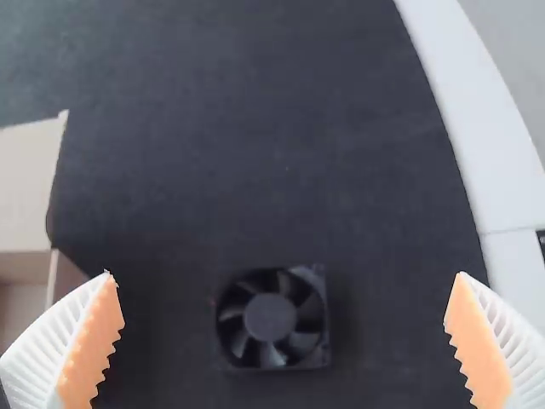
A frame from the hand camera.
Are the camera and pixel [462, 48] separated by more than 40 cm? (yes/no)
yes

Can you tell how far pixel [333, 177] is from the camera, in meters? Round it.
0.48 m.

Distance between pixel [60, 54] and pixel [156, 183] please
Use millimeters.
Roughly 314 mm.

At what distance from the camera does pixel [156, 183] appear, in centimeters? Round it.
About 48 cm from the camera.

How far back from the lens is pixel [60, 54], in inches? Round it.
Maybe 24 in.

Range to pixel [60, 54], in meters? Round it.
Depth: 0.60 m.

